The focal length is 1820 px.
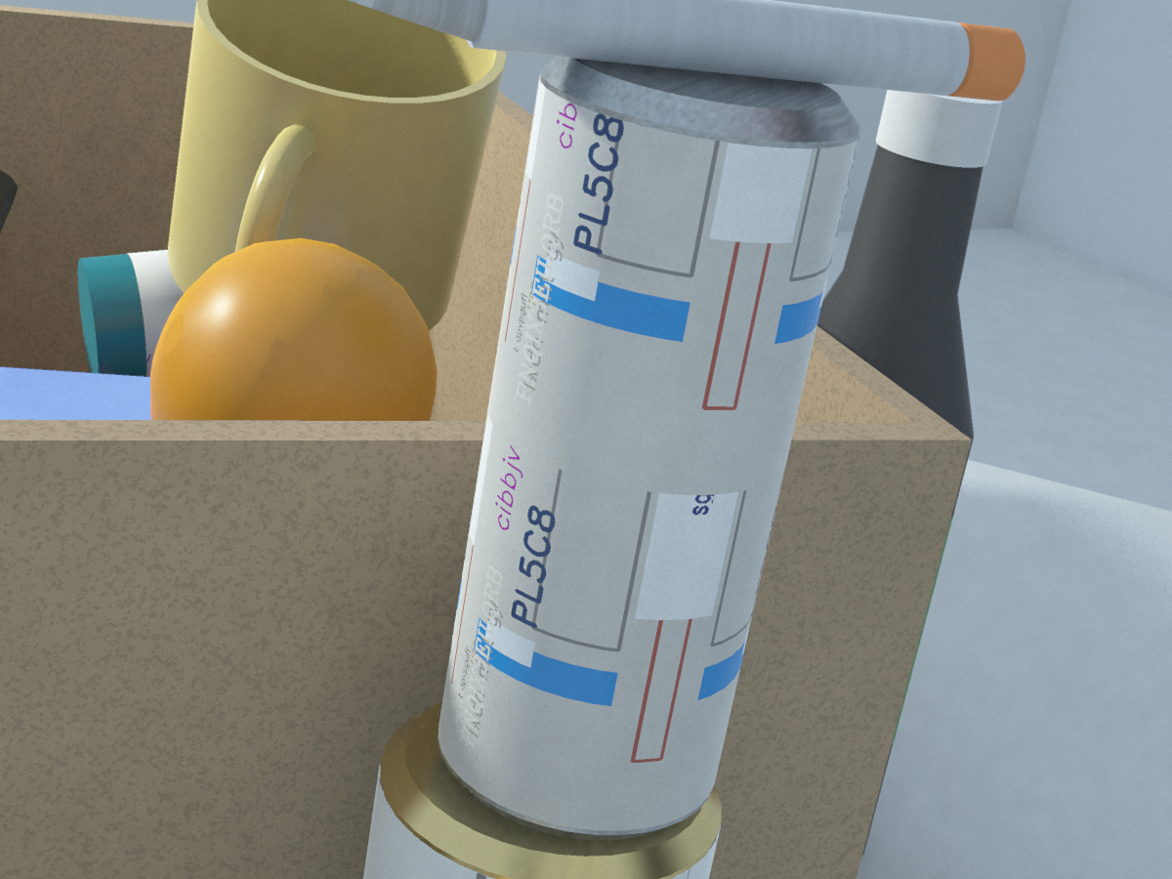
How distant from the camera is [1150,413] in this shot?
10.416 ft

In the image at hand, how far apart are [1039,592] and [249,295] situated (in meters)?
0.438

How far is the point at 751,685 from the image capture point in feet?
1.371

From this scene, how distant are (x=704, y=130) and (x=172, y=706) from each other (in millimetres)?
167

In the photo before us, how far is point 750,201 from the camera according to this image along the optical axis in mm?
280

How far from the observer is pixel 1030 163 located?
4.243m

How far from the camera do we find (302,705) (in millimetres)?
374

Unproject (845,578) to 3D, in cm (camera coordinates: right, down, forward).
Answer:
(5.9, 3.2, 41.5)

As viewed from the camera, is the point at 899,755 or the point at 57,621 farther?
the point at 899,755

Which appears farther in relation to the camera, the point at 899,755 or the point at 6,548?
the point at 899,755

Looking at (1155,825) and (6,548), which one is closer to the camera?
(6,548)

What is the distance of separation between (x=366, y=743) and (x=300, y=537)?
2.08 inches

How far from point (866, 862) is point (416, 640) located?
23.1 cm

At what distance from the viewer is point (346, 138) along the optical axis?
1.669 ft

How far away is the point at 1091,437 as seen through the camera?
3008 mm

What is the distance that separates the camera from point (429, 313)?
570mm

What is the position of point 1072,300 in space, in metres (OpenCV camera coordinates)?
(1.012, -0.289, 3.793)

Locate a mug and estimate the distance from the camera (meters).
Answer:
[331,141], 0.509 meters
